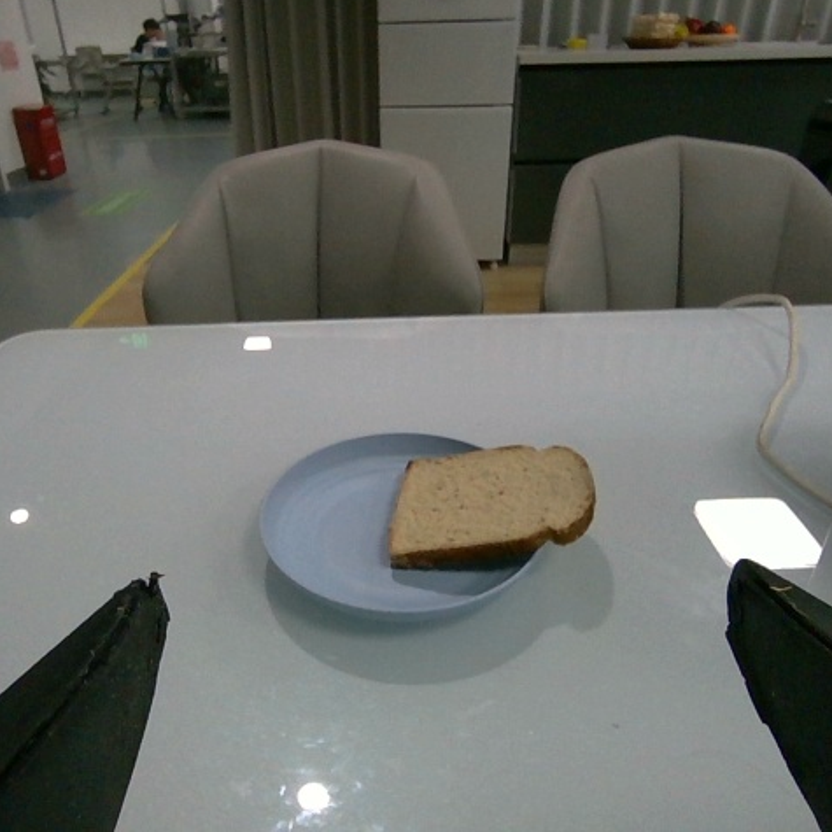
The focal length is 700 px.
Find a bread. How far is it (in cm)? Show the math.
Position in the image: (486, 507)
Edge pixels: (392, 518), (594, 495)
Size in the image = √((594 - 392)² + (518 - 495)²) = 203 px
Physical size ≈ 13.5 cm
Distance = focal length × physical size / size in the image = 700 × 13.5 / 203 = 46.6 cm
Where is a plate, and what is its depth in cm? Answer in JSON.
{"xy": [330, 508], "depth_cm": 52.4}
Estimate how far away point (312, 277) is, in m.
1.064
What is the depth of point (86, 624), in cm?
8.6
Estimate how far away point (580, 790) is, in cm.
33.6
